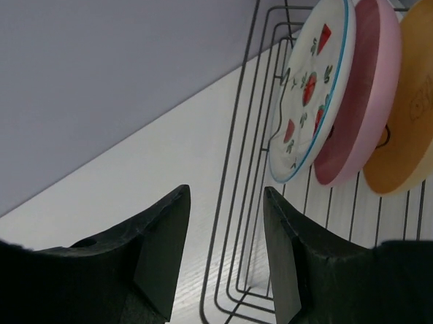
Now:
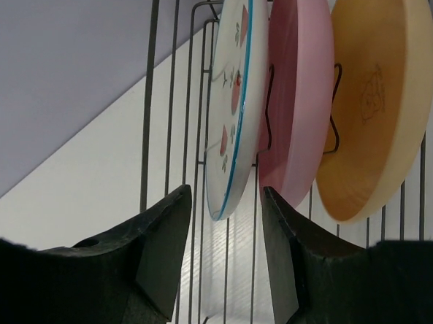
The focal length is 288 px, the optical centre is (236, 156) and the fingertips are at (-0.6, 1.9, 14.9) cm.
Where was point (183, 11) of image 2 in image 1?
[267, 27]
